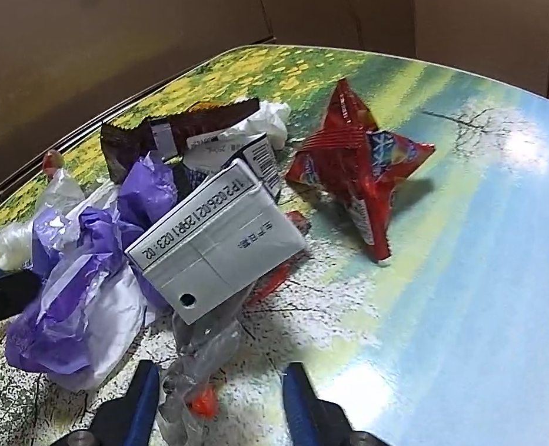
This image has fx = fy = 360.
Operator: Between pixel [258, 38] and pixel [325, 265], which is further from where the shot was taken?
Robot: Pixel [258, 38]
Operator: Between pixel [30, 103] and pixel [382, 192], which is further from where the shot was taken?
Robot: Pixel [30, 103]
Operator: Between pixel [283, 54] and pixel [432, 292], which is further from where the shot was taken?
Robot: Pixel [283, 54]
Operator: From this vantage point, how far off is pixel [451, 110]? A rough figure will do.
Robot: 283 mm
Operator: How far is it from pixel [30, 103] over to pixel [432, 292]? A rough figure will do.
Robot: 527 mm
